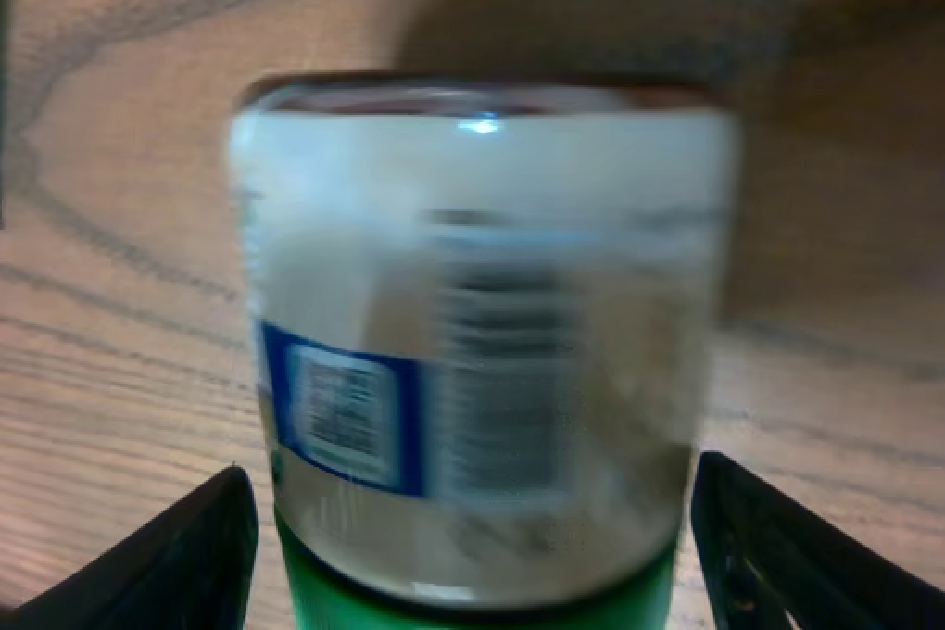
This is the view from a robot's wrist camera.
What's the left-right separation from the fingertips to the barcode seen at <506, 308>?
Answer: right by 0.5 cm
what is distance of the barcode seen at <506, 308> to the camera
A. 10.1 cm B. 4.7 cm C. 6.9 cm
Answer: C.
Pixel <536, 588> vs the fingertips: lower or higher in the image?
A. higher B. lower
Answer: B.
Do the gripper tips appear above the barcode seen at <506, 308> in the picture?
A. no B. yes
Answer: A.
